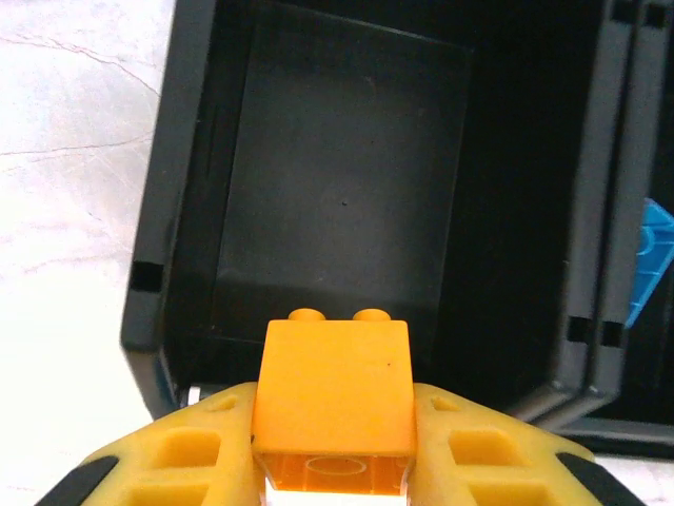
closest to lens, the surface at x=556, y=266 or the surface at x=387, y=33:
the surface at x=556, y=266
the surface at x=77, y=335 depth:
16.5 centimetres
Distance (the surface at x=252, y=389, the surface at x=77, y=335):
11.6 centimetres
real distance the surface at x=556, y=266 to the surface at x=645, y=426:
9.1 centimetres
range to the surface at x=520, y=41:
15.1 centimetres
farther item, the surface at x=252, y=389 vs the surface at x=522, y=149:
the surface at x=522, y=149
